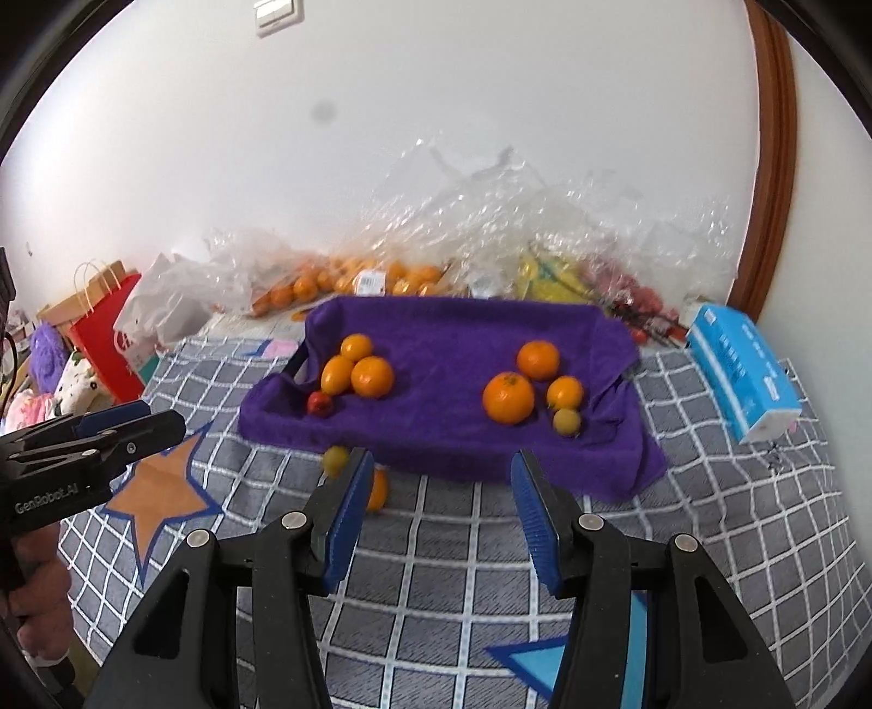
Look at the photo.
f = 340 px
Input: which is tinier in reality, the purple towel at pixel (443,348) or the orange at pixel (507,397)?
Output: the orange
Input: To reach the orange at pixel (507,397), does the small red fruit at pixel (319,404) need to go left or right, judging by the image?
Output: right
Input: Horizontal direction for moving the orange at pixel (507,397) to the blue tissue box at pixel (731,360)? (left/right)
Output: right
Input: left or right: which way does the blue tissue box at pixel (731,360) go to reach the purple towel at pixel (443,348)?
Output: left
